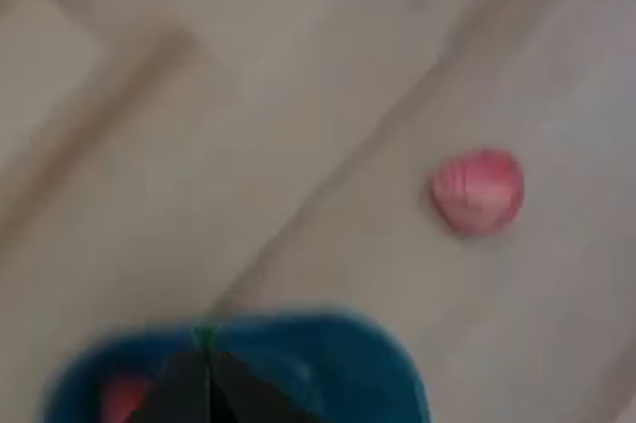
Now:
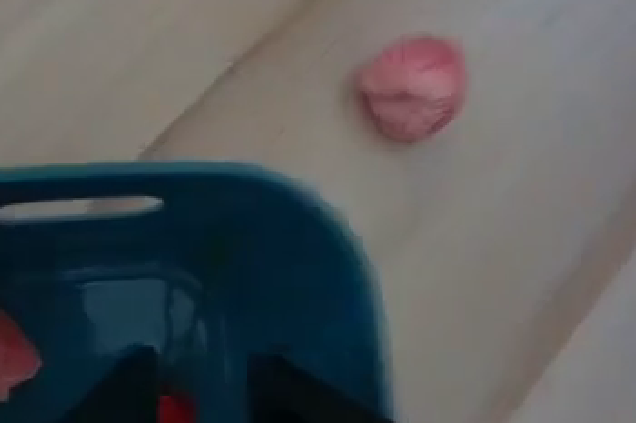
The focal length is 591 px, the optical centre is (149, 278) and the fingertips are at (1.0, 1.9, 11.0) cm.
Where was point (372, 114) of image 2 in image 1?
[443, 213]
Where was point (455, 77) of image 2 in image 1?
[512, 185]
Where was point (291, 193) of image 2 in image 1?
[368, 330]
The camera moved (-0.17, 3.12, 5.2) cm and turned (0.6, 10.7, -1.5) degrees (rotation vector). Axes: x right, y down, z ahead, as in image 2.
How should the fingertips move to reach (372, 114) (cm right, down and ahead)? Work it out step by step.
Same point in image 1: (443, 213)
Lens distortion: small
Corrected for the turn = (443, 213) rotated by (-0.6, -10.7, 1.5) degrees = (317, 229)
Disparity in y = 229 − 114 = 115 px
Pixels from centre = 229 − 278 = -49 px
Depth = (focal length × move down − pixels from centre × move ahead) / disparity = (591 × 3.12 − (-49) × 5.2) / 115 = (1843.92 − (-254.8)) / 115 = 2098.72 / 115 = 18.2 cm
Right of the camera = (x − centre x) × depth / focal length = (372 − 149) × 18.2 / 591 = 6.9 cm
Down from the camera = (y − centre y) × depth / focal length = (114 − 278) × 18.2 / 591 = -5.1 cm
Offset = (right, down, depth) − fingertips = (6.9, -5.1, 18.2) − (1.0, 1.9, 11.0) = (5.9, -7.0, 7.2) cm
Would the fingertips close on that exact spot? no
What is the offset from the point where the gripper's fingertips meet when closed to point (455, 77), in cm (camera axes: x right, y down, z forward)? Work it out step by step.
Same point in image 1: (512, 185)
Lens distortion: small
Corrected for the turn = (512, 185) rotated by (-0.6, -10.7, 1.5) degrees = (376, 207)
Disparity in y = 207 − 77 = 130 px
Pixels from centre = 207 − 278 = -71 px
Depth = (focal length × move down − pixels from centre × move ahead) / disparity = (591 × 3.12 − (-71) × 5.2) / 130 = (1843.92 − (-369.2)) / 130 = 2213.12 / 130 = 17.0 cm
Right of the camera ≈ 8.9 cm
Down from the camera ≈ -5.9 cm
Offset = (right, down, depth) − fingertips = (8.9, -5.9, 17.0) − (1.0, 1.9, 11.0) = (7.9, -7.8, 6.0) cm
Would the fingertips close on that exact spot? no
